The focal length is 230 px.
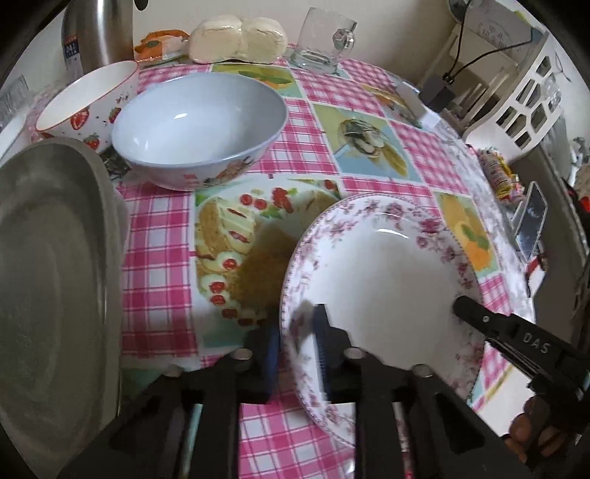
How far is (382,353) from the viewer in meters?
0.136

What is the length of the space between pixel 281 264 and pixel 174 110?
0.144m

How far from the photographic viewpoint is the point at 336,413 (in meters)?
0.109

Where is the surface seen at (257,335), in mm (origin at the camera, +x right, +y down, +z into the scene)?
(-16, 36, 94)

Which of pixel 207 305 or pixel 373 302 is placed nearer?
pixel 207 305

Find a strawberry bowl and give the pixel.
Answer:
(86, 103)

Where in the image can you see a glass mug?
(322, 42)

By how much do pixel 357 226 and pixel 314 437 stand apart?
0.146 metres

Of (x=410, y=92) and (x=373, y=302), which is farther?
(x=410, y=92)

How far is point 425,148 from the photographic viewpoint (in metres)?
0.267

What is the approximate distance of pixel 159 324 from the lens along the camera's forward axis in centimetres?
11.0

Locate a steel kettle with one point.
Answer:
(98, 33)

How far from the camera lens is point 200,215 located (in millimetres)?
141

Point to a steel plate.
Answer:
[51,279]

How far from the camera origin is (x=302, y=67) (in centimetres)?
27.8

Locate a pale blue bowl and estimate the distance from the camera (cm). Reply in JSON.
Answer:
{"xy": [199, 125], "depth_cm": 14.7}

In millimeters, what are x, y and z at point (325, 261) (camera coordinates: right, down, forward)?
(20, 5, 144)

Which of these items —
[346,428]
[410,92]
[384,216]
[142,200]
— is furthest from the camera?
[410,92]

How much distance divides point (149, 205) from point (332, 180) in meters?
0.146

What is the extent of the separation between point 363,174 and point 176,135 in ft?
0.550

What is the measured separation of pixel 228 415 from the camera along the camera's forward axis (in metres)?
0.051

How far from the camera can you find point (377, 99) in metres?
0.289
